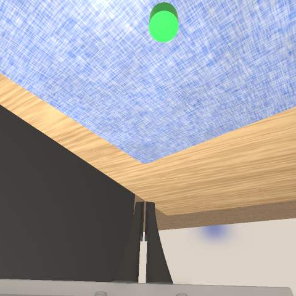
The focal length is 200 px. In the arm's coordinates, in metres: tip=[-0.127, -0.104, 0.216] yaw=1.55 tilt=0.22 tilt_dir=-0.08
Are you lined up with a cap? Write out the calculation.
Cap: pixel (163, 22)
Where the gripper would land: (153, 37)
Offset right in the image ≈ 0.010 m
Offset up in the image ≈ 0.028 m
Image right, in the arm's axes = (cos(yaw), sin(yaw)) = (cos(1.55), sin(1.55)) = (0.021, 1.000)
Image up, in the arm's axes = (-sin(yaw), cos(yaw)) = (-1.000, 0.021)
Move = offset right × image right + offset up × image up = 0.010 × (0.021, 1.000) + 0.028 × (-1.000, 0.021) = (-0.028, 0.011) m
Target = tip + move = (-0.127, -0.104) + (-0.028, 0.011) = (-0.155, -0.093) m
Length of the move = √((-0.028)² + 0.011²) = 0.030 m
Lined up (within 0.02 m)? 0.030 ≥ 0.02, so no
